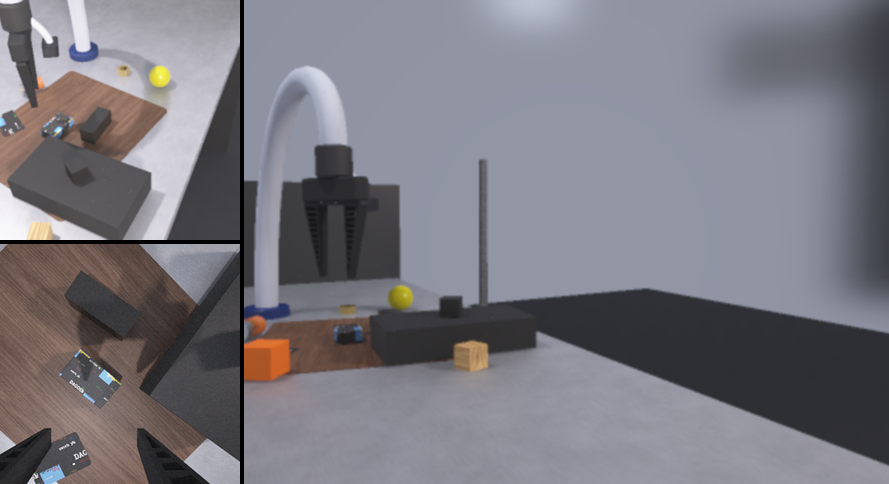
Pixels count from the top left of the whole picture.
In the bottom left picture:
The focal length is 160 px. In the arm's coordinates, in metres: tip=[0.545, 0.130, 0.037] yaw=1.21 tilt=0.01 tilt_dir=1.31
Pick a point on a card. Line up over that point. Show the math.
Card: at (61, 461)
Going straight down, the gripper lands at: (100, 403)
Offset right in the picture ≈ -0.056 m
Offset up in the picture ≈ -0.090 m
Picture right, in the arm's axes = (cos(yaw), sin(yaw)) = (cos(1.21), sin(1.21)) = (0.353, 0.936)
Picture up, in the arm's axes = (-sin(yaw), cos(yaw)) = (-0.936, 0.353)
Move = offset right × picture right + offset up × picture up = -0.056 × (0.353, 0.936) + (-0.090) × (-0.936, 0.353) = (0.064, -0.084) m
Goal = tip + move = (0.545, 0.130) + (0.064, -0.084) = (0.609, 0.046) m
Length of the move = √(0.064² + (-0.084)²) = 0.106 m
Lined up before the move (within 0.02 m)? 0.106 ≥ 0.02, so no
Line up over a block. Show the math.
Block: at (101, 305)
Going straight down, the gripper lands at: (100, 403)
Offset right in the picture ≈ 0.002 m
Offset up in the picture ≈ 0.122 m
Picture right, in the arm's axes = (cos(yaw), sin(yaw)) = (cos(1.21), sin(1.21)) = (0.353, 0.936)
Picture up, in the arm's axes = (-sin(yaw), cos(yaw)) = (-0.936, 0.353)
Move = offset right × picture right + offset up × picture up = 0.002 × (0.353, 0.936) + 0.122 × (-0.936, 0.353) = (-0.113, 0.045) m
Goal = tip + move = (0.545, 0.130) + (-0.113, 0.045) = (0.432, 0.175) m
Length of the move = √((-0.113)² + 0.045²) = 0.122 m
Lined up before the move (within 0.02 m)? 0.122 ≥ 0.02, so no
